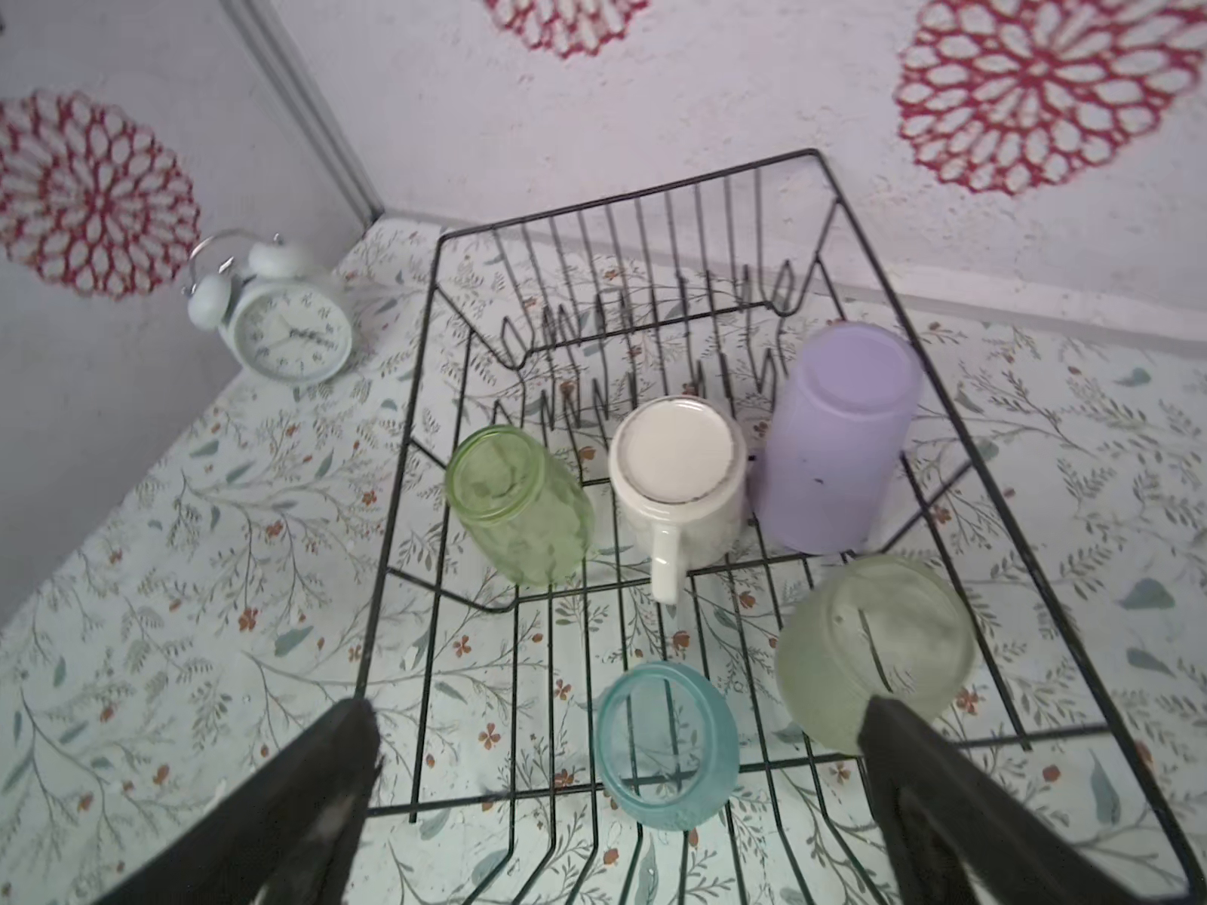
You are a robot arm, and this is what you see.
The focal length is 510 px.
(1) If I push the lilac tumbler from its right side, will it move away from the centre or toward the centre of the photo?
Solution: Toward the centre
(2) If this image were split down the middle into two tiles, which tile would hold the lilac tumbler, left or right?
Solution: Right
